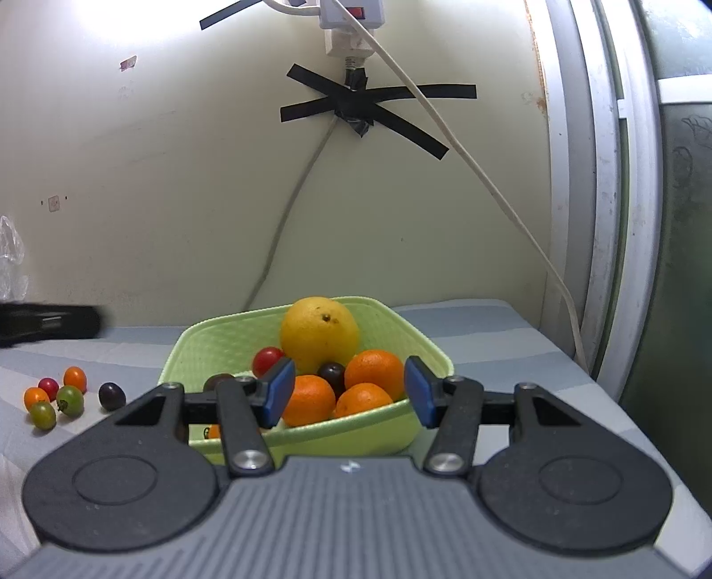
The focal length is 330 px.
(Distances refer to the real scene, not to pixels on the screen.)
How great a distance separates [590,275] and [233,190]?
0.480 m

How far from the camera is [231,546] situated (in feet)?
0.116

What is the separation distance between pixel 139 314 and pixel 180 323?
7.8cm

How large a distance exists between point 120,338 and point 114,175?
238mm

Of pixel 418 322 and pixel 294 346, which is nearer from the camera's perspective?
pixel 294 346

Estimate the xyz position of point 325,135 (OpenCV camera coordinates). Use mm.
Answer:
(-25, -177, 363)

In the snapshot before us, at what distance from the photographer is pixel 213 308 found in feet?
1.434

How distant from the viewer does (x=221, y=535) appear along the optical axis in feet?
0.122

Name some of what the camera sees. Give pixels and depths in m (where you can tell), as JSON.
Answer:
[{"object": "green basket", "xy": [403, 328], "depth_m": 0.244}, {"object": "big yellow citrus", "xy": [319, 335], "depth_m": 0.248}, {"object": "red cherry tomato", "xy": [267, 360]}, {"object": "striped cloth", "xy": [467, 321], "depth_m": 0.367}, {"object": "dark grape", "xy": [332, 373], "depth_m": 0.235}]

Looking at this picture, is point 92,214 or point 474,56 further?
point 92,214

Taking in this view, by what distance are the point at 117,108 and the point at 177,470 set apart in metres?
0.512

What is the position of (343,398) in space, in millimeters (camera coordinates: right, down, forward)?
(-2, 68, 192)

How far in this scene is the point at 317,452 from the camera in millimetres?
154

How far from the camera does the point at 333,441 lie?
0.499ft

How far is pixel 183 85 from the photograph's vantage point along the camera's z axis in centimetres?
34.0

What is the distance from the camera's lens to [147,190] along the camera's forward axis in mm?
385

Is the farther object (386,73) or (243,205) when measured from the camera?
(243,205)

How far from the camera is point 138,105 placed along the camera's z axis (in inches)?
13.58
